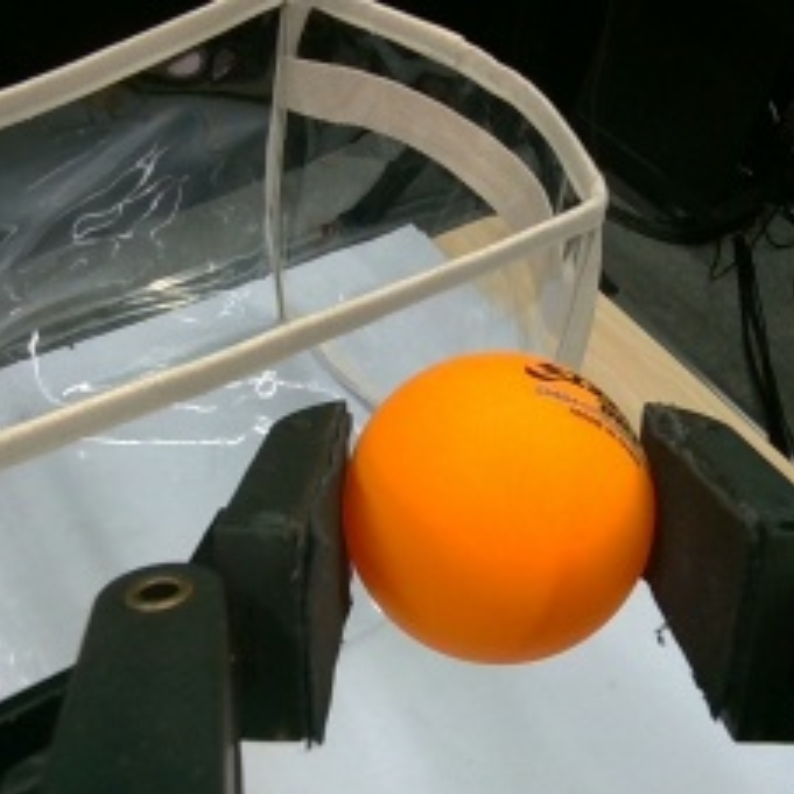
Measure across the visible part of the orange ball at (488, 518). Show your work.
Actual size: about 3.5 cm
Edge pixels: (390, 617), (607, 399)
Size in pixels = sqrt((607 - 390)^2 + (617 - 399)^2) = 308 px
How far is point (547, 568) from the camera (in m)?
0.08
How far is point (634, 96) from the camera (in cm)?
151.7
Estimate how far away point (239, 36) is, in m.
0.30
